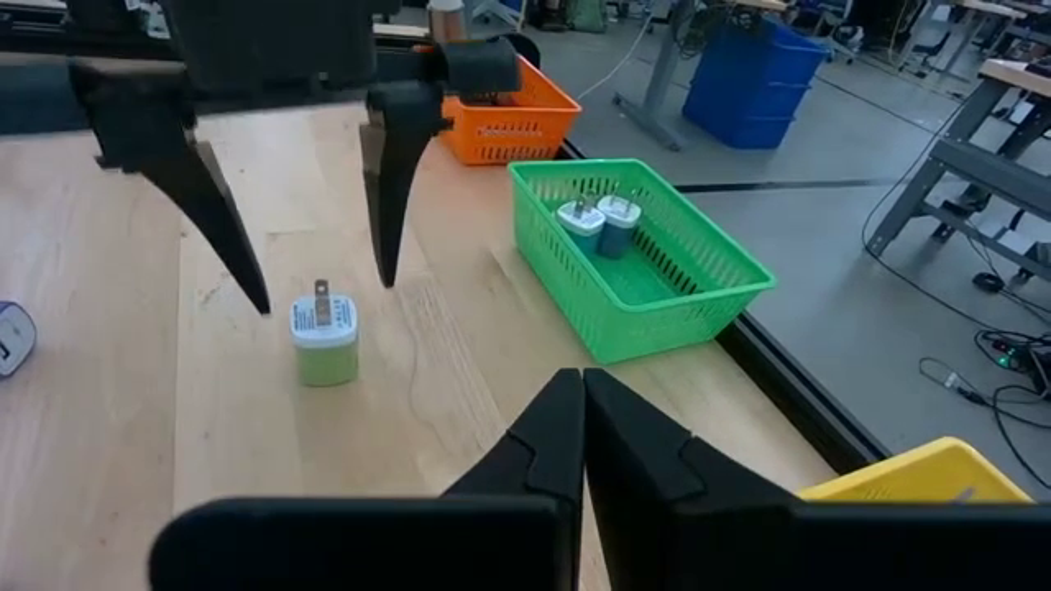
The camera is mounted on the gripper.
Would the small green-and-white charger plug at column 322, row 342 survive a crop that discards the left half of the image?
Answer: no
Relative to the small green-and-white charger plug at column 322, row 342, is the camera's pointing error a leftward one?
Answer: no
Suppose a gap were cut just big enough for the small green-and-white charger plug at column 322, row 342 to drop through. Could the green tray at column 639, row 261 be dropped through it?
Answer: no
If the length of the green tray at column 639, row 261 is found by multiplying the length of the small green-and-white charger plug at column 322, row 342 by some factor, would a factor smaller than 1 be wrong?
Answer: yes
